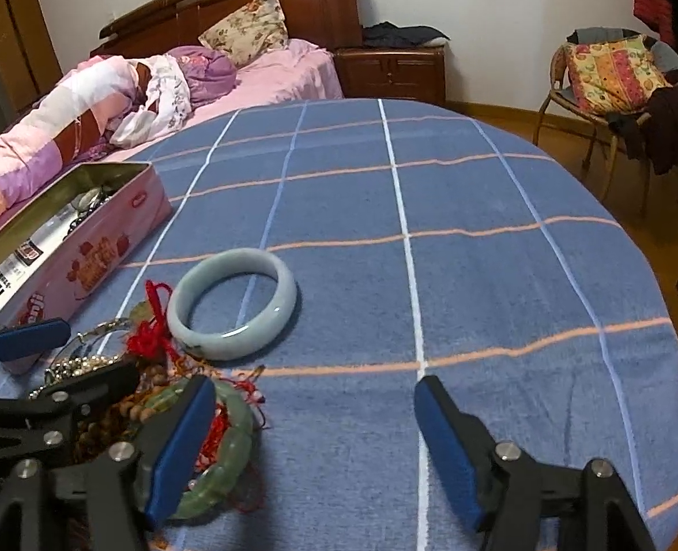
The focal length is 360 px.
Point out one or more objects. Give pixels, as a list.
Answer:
- green bracelet [229,450]
- jade bangle [232,303]

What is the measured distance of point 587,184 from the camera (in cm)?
123.7

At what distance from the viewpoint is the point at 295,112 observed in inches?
15.18

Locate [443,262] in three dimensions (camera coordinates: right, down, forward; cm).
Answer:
(5.7, -0.7, 19.0)

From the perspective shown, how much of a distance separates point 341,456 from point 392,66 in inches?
66.79

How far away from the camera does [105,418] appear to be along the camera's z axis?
0.119 meters

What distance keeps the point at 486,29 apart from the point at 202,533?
7.078 ft

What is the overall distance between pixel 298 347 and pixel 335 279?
0.047 m

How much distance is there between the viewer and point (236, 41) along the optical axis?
1401 millimetres

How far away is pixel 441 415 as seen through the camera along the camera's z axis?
8.9cm

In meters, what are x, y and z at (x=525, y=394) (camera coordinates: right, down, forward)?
(0.077, 0.047, 0.124)

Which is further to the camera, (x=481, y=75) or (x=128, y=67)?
(x=481, y=75)

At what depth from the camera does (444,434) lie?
85 mm

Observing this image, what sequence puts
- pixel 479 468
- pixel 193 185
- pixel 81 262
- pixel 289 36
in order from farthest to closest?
pixel 289 36 > pixel 193 185 > pixel 81 262 > pixel 479 468

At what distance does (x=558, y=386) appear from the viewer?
12.1 cm

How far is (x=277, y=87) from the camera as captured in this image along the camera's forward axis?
1.125 m

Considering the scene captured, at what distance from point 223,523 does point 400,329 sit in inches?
4.51

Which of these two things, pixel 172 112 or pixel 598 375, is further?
pixel 172 112
